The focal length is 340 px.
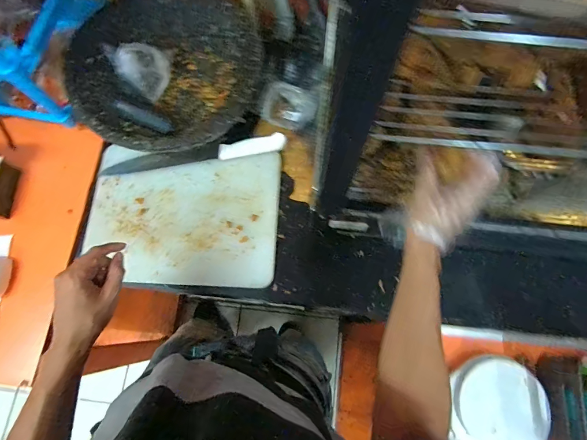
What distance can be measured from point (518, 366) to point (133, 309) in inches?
42.49

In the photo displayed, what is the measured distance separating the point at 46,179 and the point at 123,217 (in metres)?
0.18

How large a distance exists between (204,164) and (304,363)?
0.41m

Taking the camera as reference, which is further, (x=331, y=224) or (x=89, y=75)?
(x=89, y=75)

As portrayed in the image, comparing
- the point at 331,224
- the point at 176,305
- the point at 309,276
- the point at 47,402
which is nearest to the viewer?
the point at 47,402

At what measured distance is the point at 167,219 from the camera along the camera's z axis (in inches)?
25.75

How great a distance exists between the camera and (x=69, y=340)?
399mm

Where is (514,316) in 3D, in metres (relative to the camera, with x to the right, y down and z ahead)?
(0.418, 0.182, 0.648)

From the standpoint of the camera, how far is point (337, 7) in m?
0.67

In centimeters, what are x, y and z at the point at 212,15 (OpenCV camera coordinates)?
(-16.2, -41.1, 69.0)

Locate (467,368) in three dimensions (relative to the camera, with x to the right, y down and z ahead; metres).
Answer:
(0.284, 0.242, 0.561)

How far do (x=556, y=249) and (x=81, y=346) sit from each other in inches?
29.82

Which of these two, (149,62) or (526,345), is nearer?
(526,345)

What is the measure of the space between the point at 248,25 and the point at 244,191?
1.079 ft

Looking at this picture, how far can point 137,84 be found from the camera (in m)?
0.64

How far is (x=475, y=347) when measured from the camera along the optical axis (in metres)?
0.57

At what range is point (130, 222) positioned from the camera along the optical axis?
64.7 cm

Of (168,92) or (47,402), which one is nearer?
(47,402)

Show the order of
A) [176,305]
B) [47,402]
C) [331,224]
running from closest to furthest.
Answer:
[47,402] → [331,224] → [176,305]

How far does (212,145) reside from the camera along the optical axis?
26.49 inches

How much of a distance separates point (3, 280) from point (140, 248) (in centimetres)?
24.0

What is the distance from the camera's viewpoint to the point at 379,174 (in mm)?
548

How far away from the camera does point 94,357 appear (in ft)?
2.56
